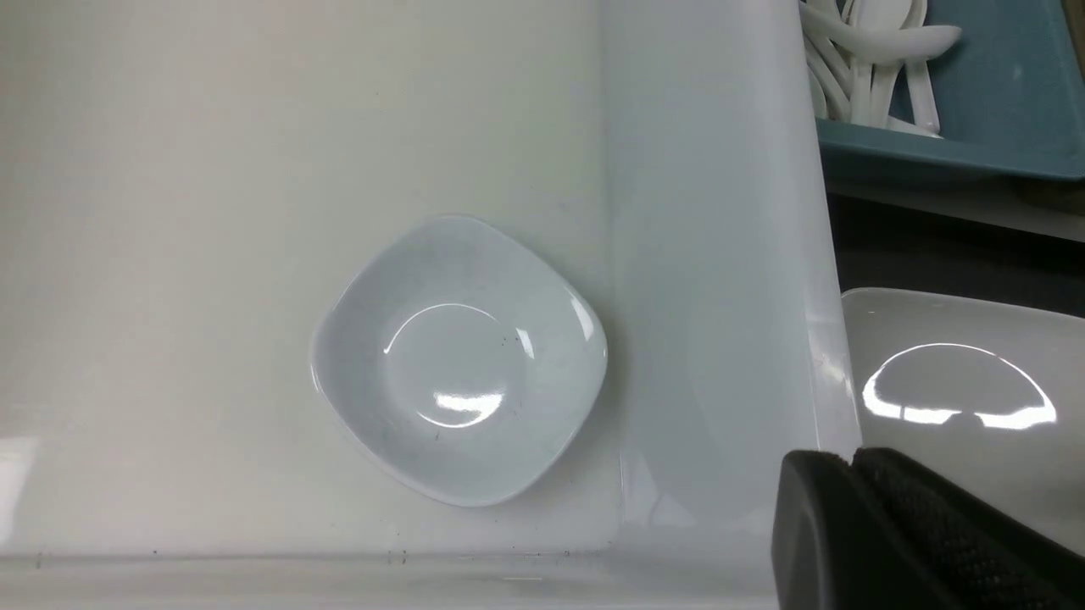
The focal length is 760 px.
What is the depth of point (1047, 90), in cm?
45.8
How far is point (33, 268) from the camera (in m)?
0.346
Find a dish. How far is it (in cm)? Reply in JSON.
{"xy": [461, 340], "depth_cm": 39.2}
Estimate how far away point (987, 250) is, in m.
0.510
